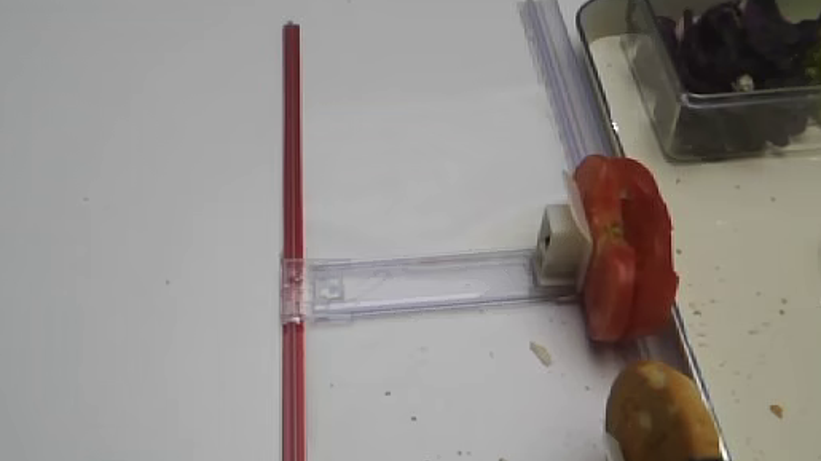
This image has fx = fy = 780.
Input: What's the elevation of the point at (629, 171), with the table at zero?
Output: Its height is 5.8 cm.
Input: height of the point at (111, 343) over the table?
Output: Its height is 0.0 cm.
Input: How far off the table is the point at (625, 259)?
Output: It's 5.4 cm up.
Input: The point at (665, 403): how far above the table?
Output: Its height is 8.3 cm.
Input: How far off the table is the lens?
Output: It's 32.7 cm up.
